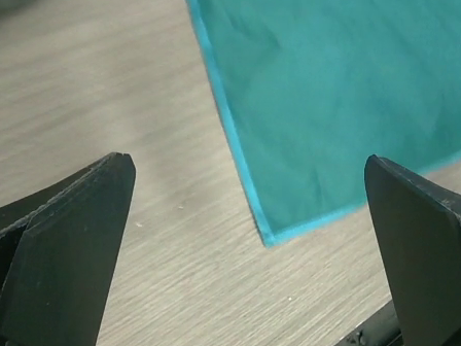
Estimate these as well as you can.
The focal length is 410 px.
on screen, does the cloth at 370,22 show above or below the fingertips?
The cloth at 370,22 appears above the fingertips in the camera image.

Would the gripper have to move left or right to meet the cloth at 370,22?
Easy: right.

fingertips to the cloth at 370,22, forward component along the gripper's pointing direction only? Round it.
26 centimeters in the pointing direction.

